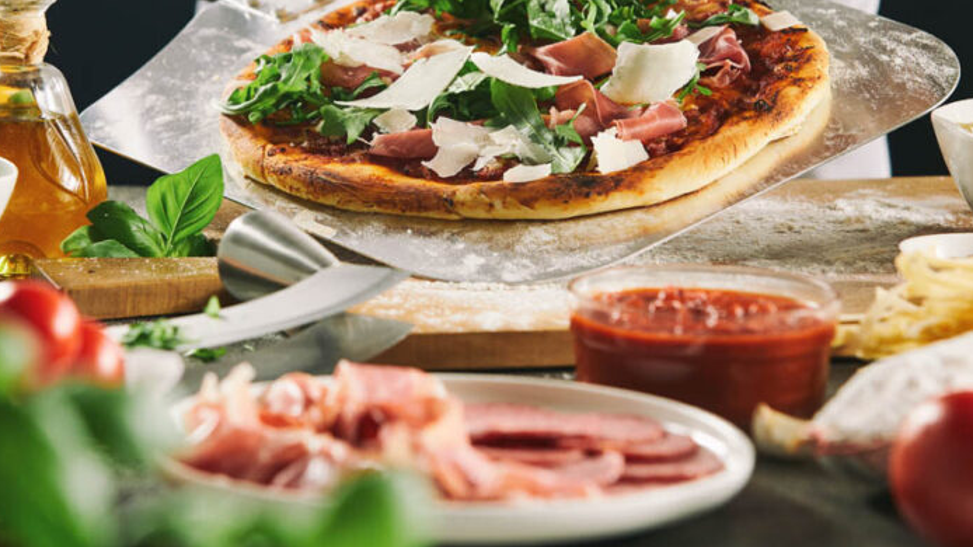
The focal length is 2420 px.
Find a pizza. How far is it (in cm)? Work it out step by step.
Location: (523, 91)
Endpoints: (226, 118), (825, 62)
Apparent size = sqrt((825 - 226)^2 + (118 - 62)^2) = 602 px
Actual size: about 29.4 cm
Depth = focal length * actual size / apparent size = 2420 * 29.4 / 602 = 118.2 cm
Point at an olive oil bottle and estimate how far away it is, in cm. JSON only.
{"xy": [30, 136], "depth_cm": 104.5}
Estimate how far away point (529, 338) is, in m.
0.936
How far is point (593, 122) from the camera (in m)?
1.150
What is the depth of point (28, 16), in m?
1.052
